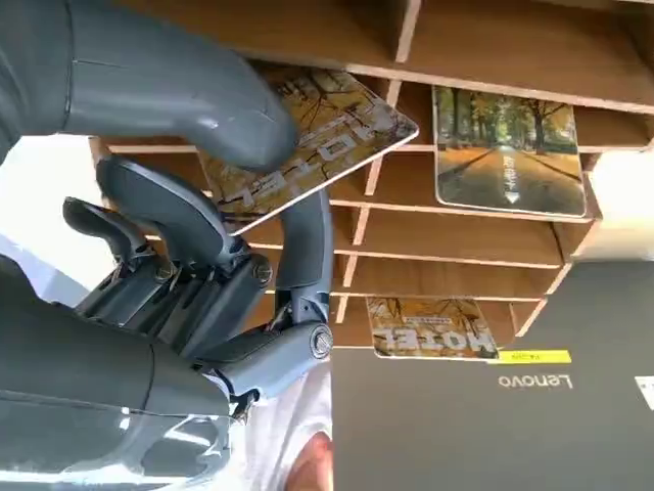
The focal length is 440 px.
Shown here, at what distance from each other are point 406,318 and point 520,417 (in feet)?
0.782

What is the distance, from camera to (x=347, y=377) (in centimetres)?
41.4

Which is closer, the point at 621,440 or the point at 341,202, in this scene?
the point at 341,202

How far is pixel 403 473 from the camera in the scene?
358mm

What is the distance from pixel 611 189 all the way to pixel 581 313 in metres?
0.139

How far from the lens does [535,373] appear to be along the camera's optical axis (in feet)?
1.339

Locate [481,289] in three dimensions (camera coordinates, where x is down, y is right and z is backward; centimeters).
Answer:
(2.2, 7.6, -22.4)

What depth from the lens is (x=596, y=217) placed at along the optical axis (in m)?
0.204

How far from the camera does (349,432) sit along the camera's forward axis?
0.381 meters

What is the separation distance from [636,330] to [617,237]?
0.089m

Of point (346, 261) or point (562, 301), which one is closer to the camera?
point (346, 261)

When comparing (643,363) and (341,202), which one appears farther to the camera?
(643,363)

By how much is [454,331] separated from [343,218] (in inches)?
2.86

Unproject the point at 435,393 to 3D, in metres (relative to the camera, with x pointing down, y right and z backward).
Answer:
(0.132, 0.096, -0.401)

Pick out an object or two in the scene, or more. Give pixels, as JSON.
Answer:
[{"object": "wooden rack", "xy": [493, 72]}]

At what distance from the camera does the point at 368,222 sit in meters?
0.208

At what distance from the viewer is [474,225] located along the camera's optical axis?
0.705 feet

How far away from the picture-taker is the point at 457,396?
0.398m
